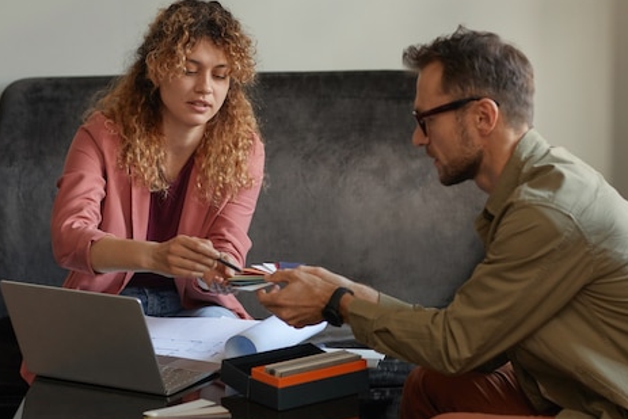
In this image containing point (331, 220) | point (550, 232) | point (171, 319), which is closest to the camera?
point (550, 232)

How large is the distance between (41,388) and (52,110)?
52.6 inches

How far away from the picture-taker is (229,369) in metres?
2.07

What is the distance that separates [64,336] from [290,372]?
428 millimetres

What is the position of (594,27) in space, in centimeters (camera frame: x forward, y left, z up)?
(340, -83, 54)

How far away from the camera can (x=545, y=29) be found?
11.1ft

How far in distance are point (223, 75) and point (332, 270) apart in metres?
0.76

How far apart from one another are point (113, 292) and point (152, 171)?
294 millimetres

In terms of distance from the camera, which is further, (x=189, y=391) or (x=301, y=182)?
(x=301, y=182)

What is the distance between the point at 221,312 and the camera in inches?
106

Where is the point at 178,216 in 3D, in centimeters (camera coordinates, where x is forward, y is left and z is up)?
(279, 33, -2)

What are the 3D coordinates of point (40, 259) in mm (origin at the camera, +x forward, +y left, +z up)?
(3240, 760, -139)

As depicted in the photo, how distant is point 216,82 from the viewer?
2.69 metres

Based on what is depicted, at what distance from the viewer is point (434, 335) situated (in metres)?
1.97

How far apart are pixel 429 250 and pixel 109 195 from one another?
0.96m

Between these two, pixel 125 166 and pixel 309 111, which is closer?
pixel 125 166

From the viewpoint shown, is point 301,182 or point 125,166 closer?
point 125,166

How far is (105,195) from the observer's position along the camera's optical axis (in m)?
2.72

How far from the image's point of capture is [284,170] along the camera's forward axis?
325cm

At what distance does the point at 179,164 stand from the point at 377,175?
666 mm

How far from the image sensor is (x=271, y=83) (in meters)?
3.30

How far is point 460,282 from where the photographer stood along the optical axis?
322cm

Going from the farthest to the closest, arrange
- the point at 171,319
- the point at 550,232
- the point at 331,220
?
the point at 331,220 > the point at 171,319 > the point at 550,232
